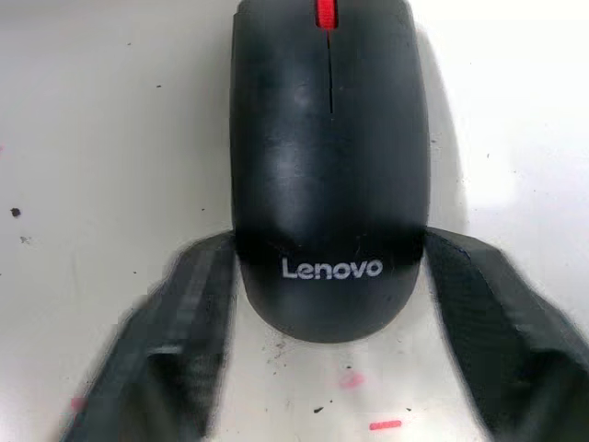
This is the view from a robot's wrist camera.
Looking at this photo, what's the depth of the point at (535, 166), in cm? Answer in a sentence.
Along the camera's viewing axis, the point at (535, 166) is 13.8 cm out.

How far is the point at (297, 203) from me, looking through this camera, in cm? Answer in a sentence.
The point at (297, 203) appears at a camera distance of 8.8 cm.

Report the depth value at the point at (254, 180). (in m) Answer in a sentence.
In camera coordinates, the point at (254, 180) has a depth of 0.093 m.

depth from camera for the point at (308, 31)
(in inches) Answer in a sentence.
The range from the camera to the point at (308, 31) is 3.7 in.

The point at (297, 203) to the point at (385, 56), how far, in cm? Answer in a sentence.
In the real scene, the point at (297, 203) and the point at (385, 56) are separated by 4.6 cm, point to point.

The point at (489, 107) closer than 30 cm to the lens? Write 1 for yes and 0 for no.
1

